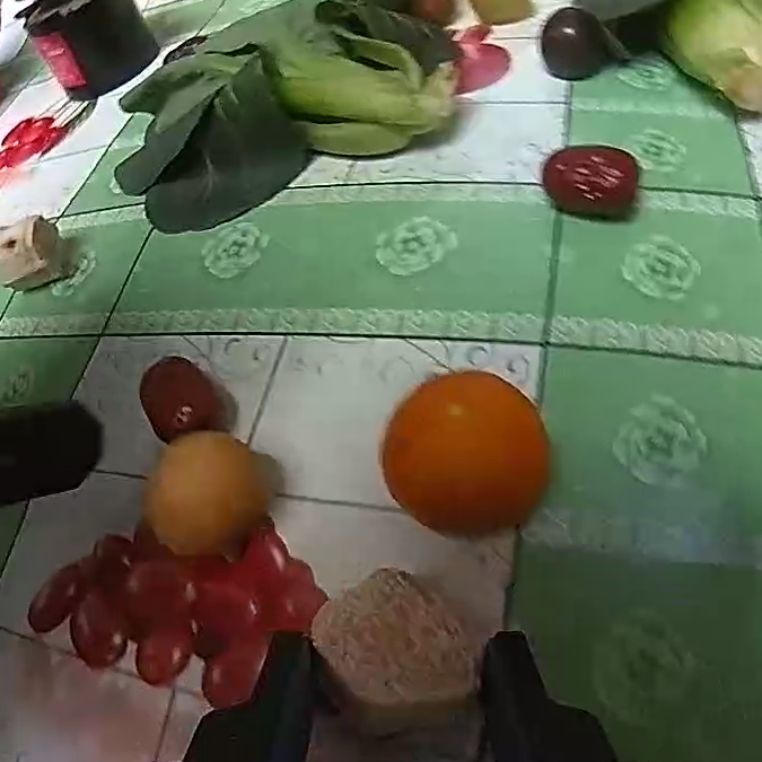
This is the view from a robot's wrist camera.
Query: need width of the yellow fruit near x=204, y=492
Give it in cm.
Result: approximately 2.8cm
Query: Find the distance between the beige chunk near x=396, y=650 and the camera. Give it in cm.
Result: approximately 11.7cm
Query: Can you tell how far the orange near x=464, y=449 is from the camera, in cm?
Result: approximately 12.5cm
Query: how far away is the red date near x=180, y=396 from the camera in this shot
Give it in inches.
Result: approximately 6.4in
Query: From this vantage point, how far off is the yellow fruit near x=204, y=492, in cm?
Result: approximately 14.1cm
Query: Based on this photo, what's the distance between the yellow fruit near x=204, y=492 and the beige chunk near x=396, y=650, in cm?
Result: approximately 5.4cm
